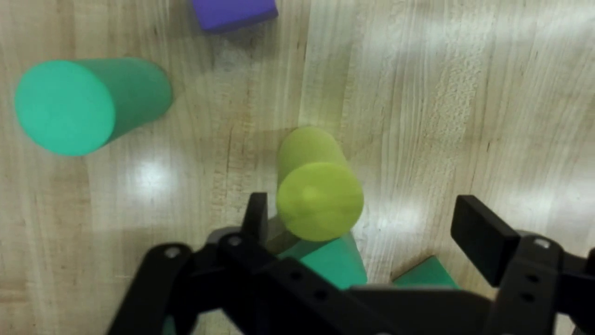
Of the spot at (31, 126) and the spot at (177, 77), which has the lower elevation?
spot at (177, 77)
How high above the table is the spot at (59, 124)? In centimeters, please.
7.9
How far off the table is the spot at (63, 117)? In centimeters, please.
7.9
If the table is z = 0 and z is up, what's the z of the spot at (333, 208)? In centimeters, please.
7.8
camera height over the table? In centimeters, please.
21.3
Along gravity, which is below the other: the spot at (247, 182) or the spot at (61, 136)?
spot at (247, 182)
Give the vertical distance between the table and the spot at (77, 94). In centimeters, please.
7.8
